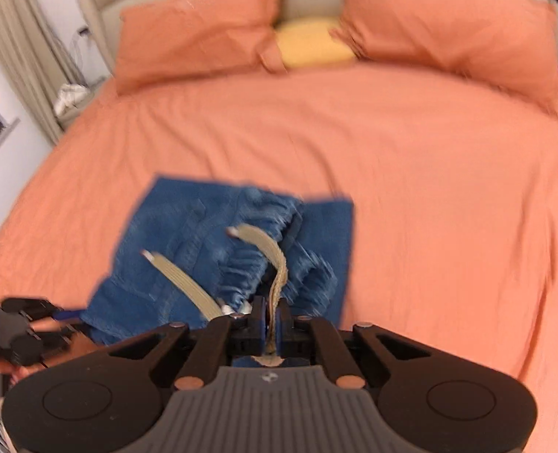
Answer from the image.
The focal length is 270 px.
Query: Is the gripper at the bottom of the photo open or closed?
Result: The gripper looks closed, with its fingers together in the middle.
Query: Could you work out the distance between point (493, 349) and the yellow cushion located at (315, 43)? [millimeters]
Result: 728 mm
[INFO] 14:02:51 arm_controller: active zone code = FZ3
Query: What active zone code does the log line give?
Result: FZ3
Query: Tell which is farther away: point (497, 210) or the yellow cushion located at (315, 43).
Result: the yellow cushion located at (315, 43)
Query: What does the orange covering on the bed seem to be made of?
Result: Soft woven fabric
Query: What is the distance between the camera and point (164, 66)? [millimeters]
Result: 684 mm
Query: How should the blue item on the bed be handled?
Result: Grip a fold of it gently and lift slowly so it doesn't snag or drag.
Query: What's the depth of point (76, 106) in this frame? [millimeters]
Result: 1095 mm
